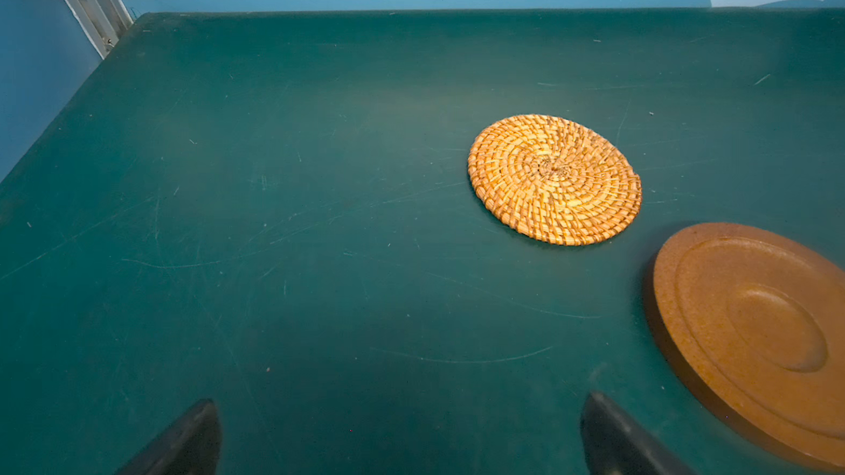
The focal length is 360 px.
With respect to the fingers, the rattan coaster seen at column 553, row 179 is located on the right.
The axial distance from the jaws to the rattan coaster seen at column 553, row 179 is 149 mm.
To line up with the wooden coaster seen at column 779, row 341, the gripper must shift right.
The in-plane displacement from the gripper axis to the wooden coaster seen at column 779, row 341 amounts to 180 mm right and 40 mm down.
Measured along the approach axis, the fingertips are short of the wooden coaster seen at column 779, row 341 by 59 mm.
